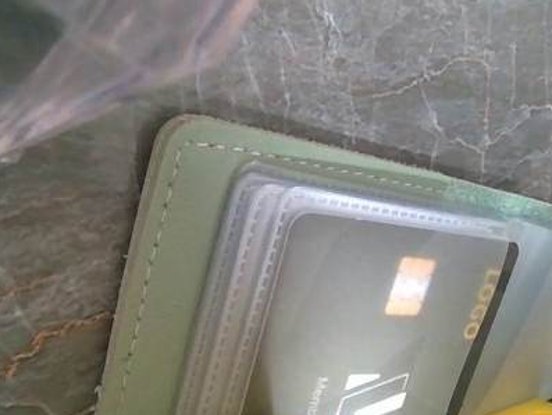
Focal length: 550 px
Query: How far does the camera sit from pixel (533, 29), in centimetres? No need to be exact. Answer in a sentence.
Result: The distance between the camera and pixel (533, 29) comes out to 11 centimetres.
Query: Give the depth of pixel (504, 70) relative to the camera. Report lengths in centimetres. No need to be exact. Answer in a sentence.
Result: The distance between the lens and pixel (504, 70) is 11 centimetres.
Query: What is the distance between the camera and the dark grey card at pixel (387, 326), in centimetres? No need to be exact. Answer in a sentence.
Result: The estimated depth of the dark grey card at pixel (387, 326) from the camera is 10 centimetres.
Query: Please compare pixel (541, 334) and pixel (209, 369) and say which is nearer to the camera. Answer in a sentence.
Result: Between pixel (541, 334) and pixel (209, 369), the lens is nearest to pixel (209, 369).
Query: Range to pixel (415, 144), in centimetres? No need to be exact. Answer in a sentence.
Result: The range from the camera to pixel (415, 144) is 10 centimetres.
